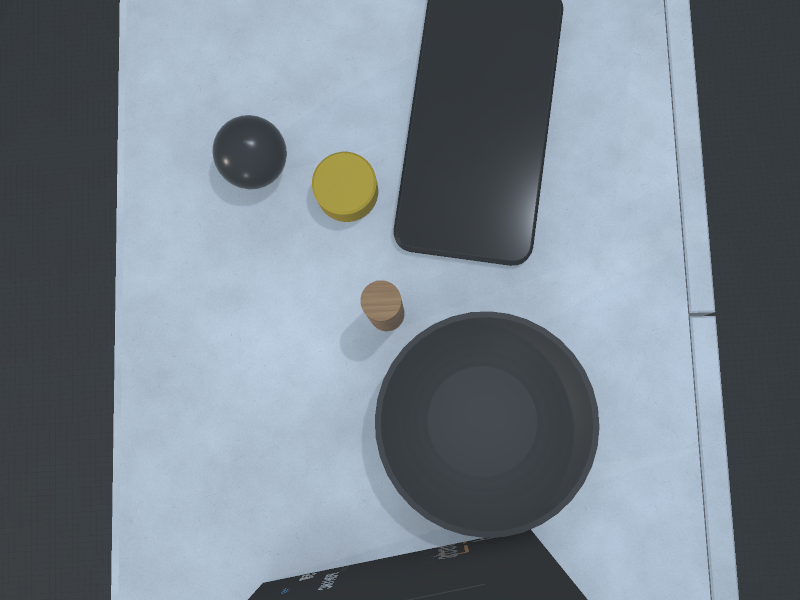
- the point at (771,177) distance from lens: 174.9 cm
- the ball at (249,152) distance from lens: 41.2 cm
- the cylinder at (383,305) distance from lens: 38.1 cm
